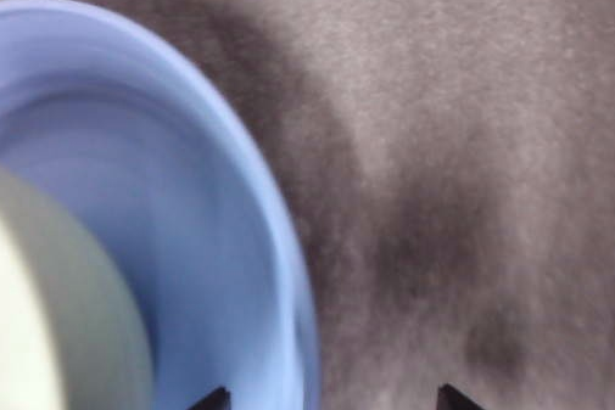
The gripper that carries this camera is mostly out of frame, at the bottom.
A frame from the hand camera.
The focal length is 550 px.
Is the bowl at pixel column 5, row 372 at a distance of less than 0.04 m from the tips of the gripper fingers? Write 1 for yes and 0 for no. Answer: 0
